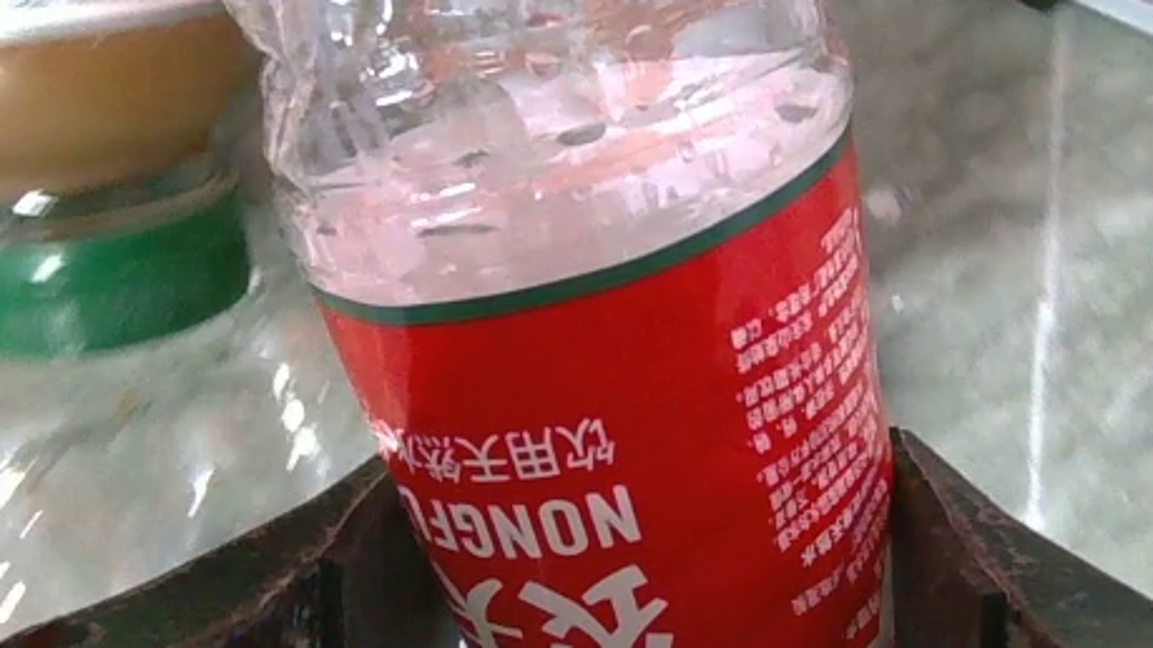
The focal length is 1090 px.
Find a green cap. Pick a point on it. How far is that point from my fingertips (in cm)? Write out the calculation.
Where the fingertips would meet: at (681, 443), depth ≈ 14.9 cm
Green cap: at (81, 290), depth ≈ 14.2 cm
Forward = object depth - fingertip depth = 14.2 - 14.9 = -0.7 cm
Right of the fingertips ≈ -7.9 cm
Down from the fingertips ≈ -2.1 cm
Distance = sqrt(forward^2 + right^2 + down^2) = sqrt((-0.7)^2 + (-7.9)^2 + (-2.1)^2) = 8.2 cm
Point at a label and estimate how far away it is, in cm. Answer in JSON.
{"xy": [636, 445], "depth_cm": 9.6}
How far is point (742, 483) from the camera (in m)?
0.10
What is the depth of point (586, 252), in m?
0.09
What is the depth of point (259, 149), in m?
0.18
